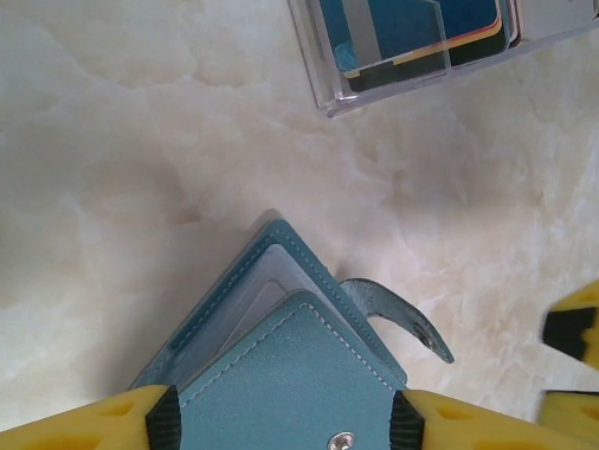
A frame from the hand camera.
The distance between the lens and the credit cards located at (x=420, y=1) is 0.151 m.
From where the picture was taken, the holder located at (x=290, y=407) is about 0.128 m away.
The distance between the lens and pixel (x=504, y=387) is 0.276 m.
